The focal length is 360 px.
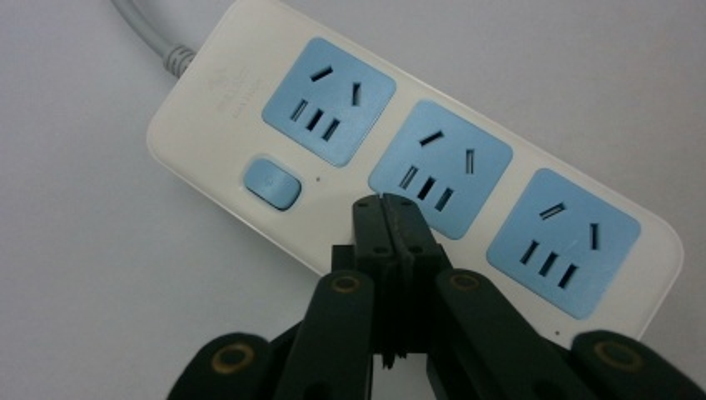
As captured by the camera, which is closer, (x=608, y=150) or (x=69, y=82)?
(x=608, y=150)

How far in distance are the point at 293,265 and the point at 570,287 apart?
9.5cm

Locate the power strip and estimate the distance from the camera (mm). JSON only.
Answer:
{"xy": [250, 92], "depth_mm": 122}

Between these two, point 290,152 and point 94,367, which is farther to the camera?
point 94,367

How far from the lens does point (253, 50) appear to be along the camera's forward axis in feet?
0.408

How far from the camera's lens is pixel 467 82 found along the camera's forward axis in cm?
14.7

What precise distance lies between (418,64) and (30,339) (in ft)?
0.642

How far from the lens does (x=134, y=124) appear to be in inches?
6.17

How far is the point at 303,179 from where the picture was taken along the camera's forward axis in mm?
116

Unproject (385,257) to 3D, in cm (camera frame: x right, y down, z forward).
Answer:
(0.7, 1.2, 7.5)

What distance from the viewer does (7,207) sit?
6.16 inches

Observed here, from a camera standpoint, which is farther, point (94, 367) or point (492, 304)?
point (94, 367)

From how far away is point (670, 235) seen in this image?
0.105m

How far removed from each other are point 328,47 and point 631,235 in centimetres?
11.1

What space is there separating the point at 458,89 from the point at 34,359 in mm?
205

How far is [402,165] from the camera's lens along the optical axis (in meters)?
0.114

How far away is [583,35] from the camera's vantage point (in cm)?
14.6

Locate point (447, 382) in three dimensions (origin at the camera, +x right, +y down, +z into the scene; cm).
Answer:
(1.8, 3.5, 6.8)
